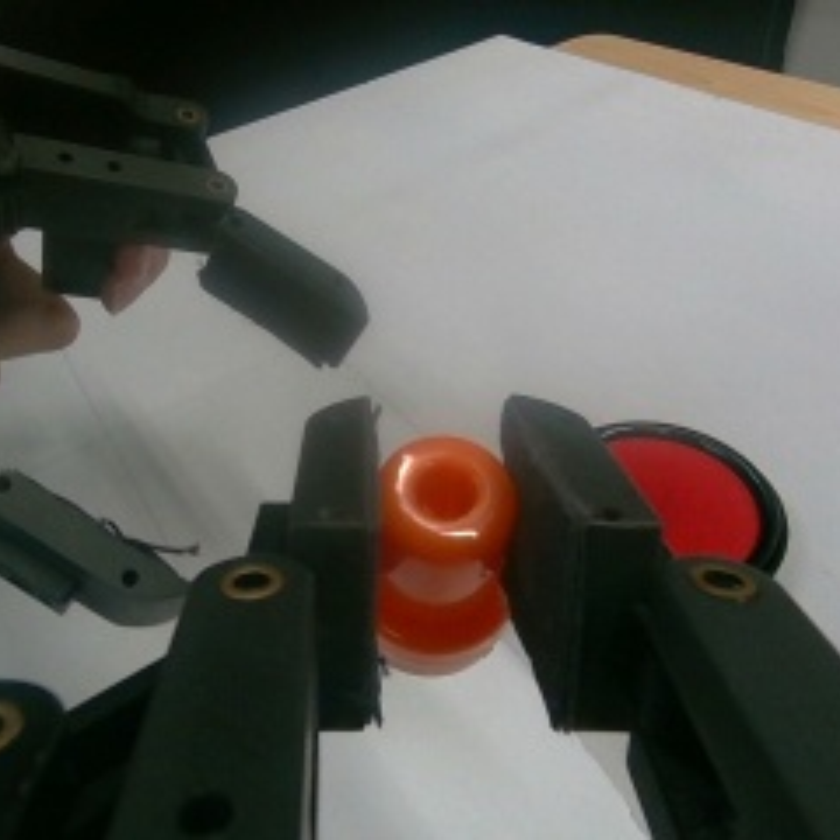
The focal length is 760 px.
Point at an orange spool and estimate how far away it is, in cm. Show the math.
Pixel: (449, 502)
Endpoints: (444, 670), (451, 440)
Apparent size = √((451 − 444)² + (670 − 440)²) = 230 px
Real size ≈ 2.9 cm
Distance = focal length × real size ÷ apparent size = 760 × 2.9 ÷ 230 = 9.6 cm
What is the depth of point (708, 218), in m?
0.343
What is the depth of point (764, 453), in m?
0.237
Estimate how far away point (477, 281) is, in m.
0.330
